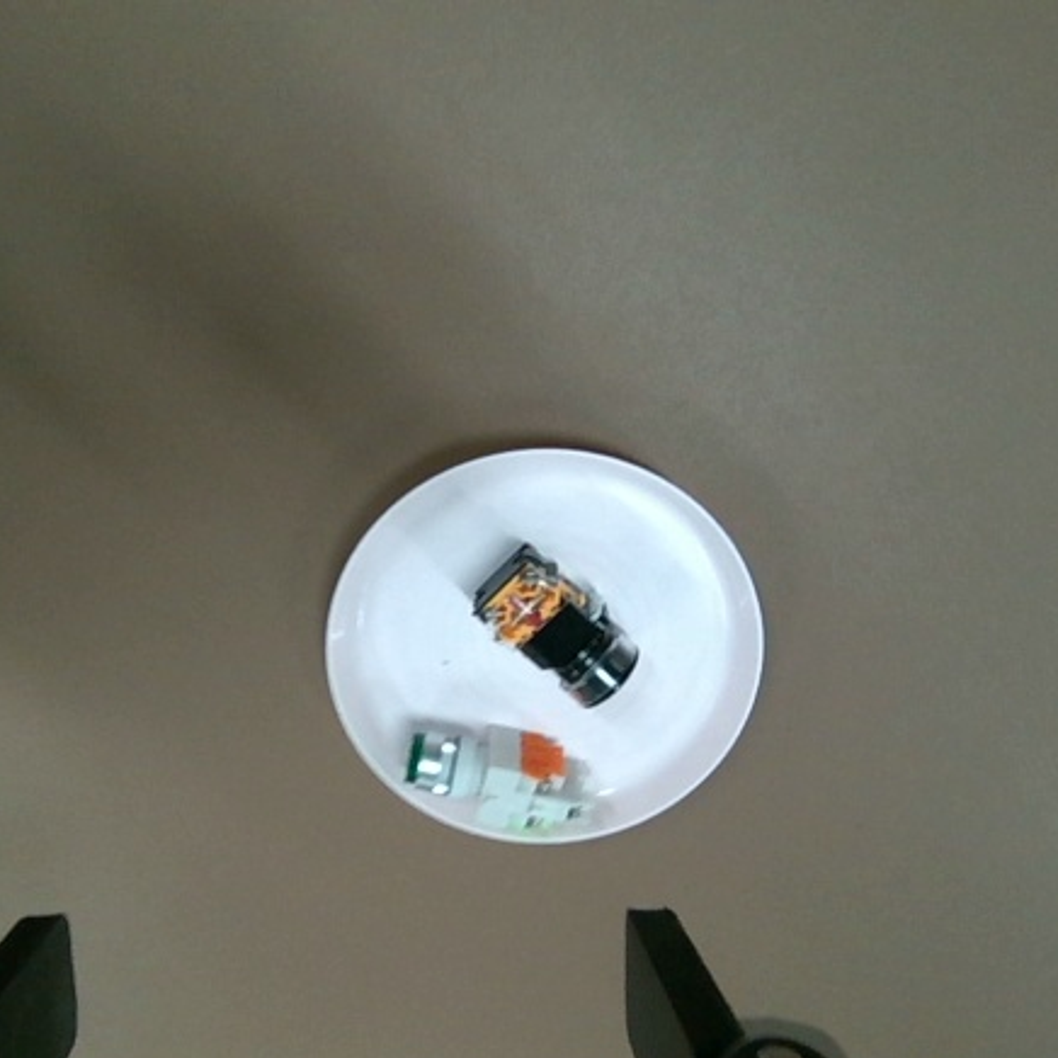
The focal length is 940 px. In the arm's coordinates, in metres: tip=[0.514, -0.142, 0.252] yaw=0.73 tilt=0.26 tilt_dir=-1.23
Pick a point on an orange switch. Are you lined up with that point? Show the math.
Orange switch: pixel (552, 622)
Spot straight below the gripper: (438, 522)
Offset right in the picture ≈ 0.048 m
Offset up in the picture ≈ -0.033 m
Picture right, in the arm's axes = (cos(yaw), sin(yaw)) = (cos(0.73), sin(0.73)) = (0.745, 0.667)
Picture up, in the arm's axes = (-sin(yaw), cos(yaw)) = (-0.667, 0.745)
Move = offset right × picture right + offset up × picture up = 0.048 × (0.745, 0.667) + (-0.033) × (-0.667, 0.745) = (0.058, 0.007) m
Goal = tip + move = (0.514, -0.142) + (0.058, 0.007) = (0.572, -0.135) m
Distance to move = √(0.058² + 0.007²) = 0.058 m
Lined up (within 0.02 m)? 0.058 ≥ 0.02, so no
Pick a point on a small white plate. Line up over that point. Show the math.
Small white plate: pixel (673, 583)
Spot straight below the gripper: (438, 522)
Offset right in the picture ≈ 0.100 m
Offset up in the picture ≈ -0.025 m
Picture right, in the arm's axes = (cos(yaw), sin(yaw)) = (cos(0.73), sin(0.73)) = (0.745, 0.667)
Picture up, in the arm's axes = (-sin(yaw), cos(yaw)) = (-0.667, 0.745)
Move = offset right × picture right + offset up × picture up = 0.100 × (0.745, 0.667) + (-0.025) × (-0.667, 0.745) = (0.091, 0.048) m
Goal = tip + move = (0.514, -0.142) + (0.091, 0.048) = (0.605, -0.094) m
Distance to move = √(0.091² + 0.048²) = 0.103 m
Lined up before the move (within 0.02 m)? 0.103 ≥ 0.02, so no
